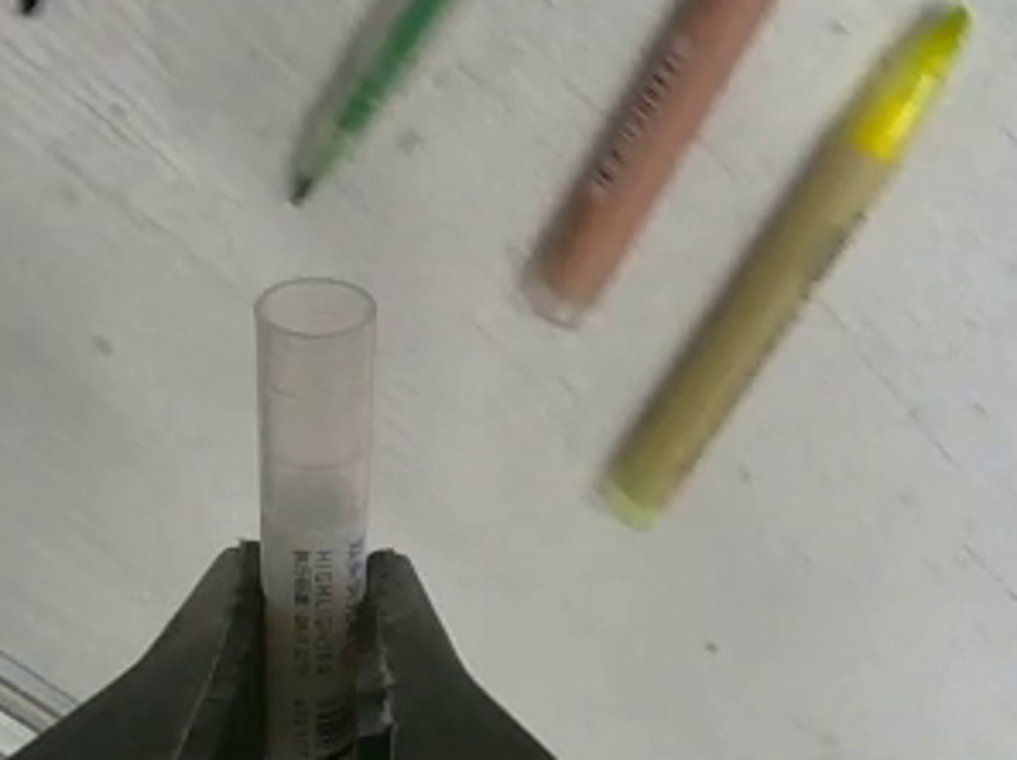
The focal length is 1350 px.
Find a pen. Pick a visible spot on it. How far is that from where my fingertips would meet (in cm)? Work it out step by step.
Where the fingertips would meet: pixel (317, 587), depth ≈ 14.9 cm
Pen: pixel (833, 193), depth ≈ 22.7 cm
Forward = object depth - fingertip depth = 22.7 - 14.9 = 7.8 cm
Right of the fingertips ≈ 8.4 cm
Down from the fingertips ≈ -5.8 cm
Distance = √(forward² + right² + down²) = √(7.8² + 8.4² + (-5.8)²) = 12.8 cm
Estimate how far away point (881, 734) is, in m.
0.303
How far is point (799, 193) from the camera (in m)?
0.232
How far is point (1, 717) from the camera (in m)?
0.289
